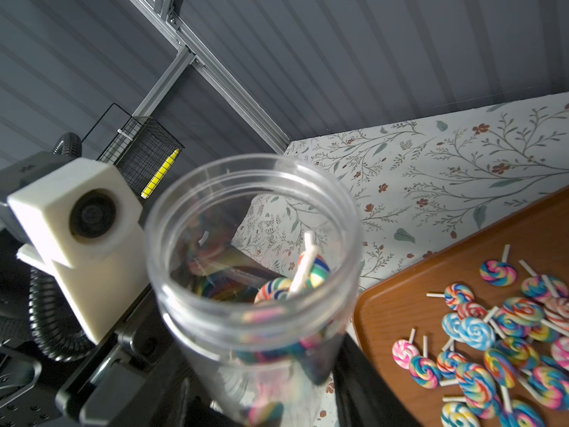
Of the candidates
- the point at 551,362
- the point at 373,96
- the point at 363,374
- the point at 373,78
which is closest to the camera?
the point at 363,374

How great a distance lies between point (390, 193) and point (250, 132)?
0.50m

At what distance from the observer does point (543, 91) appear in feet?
1.07

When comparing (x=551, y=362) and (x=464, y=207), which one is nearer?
(x=551, y=362)

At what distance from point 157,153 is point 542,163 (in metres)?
0.69

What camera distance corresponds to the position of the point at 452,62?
349 mm

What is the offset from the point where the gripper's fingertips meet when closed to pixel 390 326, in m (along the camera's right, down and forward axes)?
(0.131, 0.076, 0.200)

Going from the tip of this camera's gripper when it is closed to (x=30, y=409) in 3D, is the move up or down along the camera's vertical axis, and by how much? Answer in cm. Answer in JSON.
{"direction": "down", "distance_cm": 7.7}

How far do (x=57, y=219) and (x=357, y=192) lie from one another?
43.0 centimetres

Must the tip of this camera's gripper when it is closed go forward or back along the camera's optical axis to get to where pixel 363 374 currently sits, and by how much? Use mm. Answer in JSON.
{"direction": "back", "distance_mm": 23}

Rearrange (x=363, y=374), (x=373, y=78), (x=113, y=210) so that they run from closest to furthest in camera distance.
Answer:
1. (x=363, y=374)
2. (x=113, y=210)
3. (x=373, y=78)

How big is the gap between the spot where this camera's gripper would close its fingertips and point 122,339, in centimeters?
6.7

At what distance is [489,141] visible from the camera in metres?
0.34

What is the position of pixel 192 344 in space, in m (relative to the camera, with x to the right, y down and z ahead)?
(-0.024, 0.032, 0.061)

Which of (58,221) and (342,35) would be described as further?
(342,35)

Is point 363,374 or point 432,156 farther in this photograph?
point 432,156

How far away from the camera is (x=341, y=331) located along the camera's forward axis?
0.237 ft

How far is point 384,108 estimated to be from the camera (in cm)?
48.1

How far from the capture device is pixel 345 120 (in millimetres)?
574

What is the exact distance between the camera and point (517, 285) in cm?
24.3

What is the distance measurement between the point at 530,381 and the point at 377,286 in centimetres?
14.3

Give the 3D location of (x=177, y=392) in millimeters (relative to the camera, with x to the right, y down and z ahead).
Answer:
(-33, 51, 72)

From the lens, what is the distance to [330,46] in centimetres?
42.7

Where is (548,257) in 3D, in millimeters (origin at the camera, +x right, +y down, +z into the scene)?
(242, 37, 238)

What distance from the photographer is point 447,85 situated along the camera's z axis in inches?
14.98

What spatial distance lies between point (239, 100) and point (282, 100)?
0.478 ft
